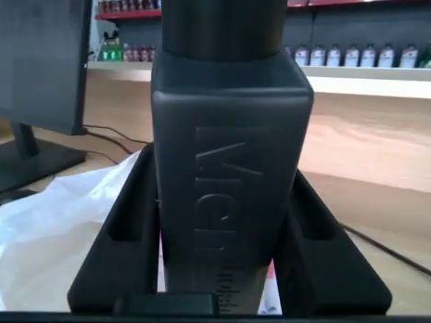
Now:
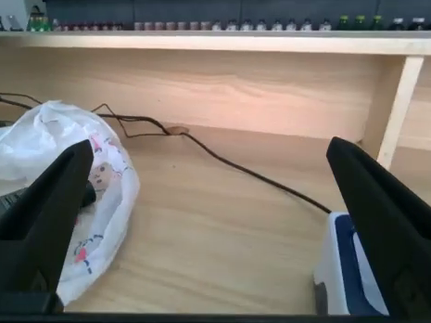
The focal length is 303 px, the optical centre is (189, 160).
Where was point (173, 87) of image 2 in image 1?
hidden
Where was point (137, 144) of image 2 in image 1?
hidden
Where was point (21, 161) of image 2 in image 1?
hidden
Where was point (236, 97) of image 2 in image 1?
[340, 142]
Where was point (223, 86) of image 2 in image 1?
[325, 129]
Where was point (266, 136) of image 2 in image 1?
[376, 189]
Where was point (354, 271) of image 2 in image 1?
out of view
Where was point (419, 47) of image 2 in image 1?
out of view
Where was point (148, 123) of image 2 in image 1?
hidden
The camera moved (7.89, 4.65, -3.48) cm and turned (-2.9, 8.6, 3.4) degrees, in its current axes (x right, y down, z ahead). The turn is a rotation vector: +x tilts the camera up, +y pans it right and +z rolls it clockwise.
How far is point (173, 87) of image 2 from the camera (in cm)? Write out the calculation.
Same point in image 1: hidden, so can't triangulate
Depth ≈ 57.4 cm
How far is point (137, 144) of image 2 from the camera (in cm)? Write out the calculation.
Same point in image 1: hidden, so can't triangulate
Depth ≈ 53.0 cm
